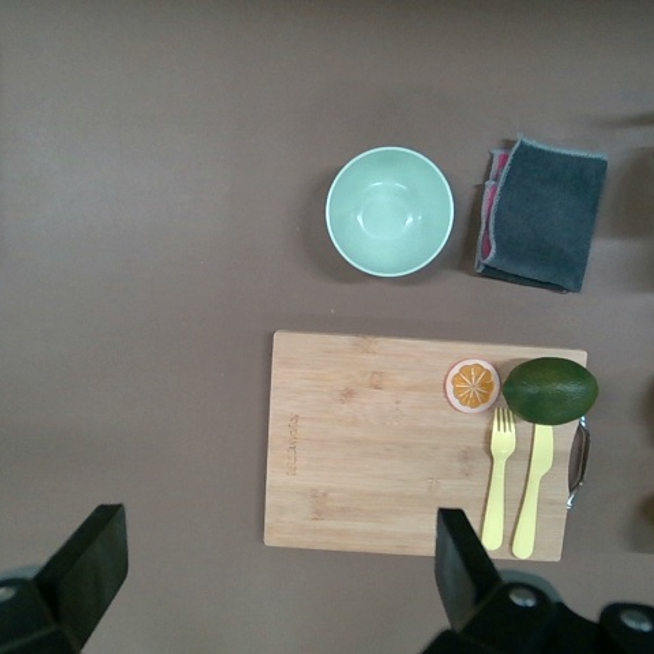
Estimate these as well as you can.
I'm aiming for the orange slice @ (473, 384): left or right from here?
Right
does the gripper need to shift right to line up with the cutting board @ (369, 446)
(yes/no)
Yes
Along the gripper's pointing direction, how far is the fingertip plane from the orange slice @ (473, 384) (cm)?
38.0 centimeters
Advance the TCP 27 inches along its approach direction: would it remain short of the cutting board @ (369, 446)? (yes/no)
No
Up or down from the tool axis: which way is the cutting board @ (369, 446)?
Down
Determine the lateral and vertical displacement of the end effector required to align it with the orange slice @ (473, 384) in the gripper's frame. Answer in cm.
Right: 17.3 centimeters, then down: 4.3 centimeters
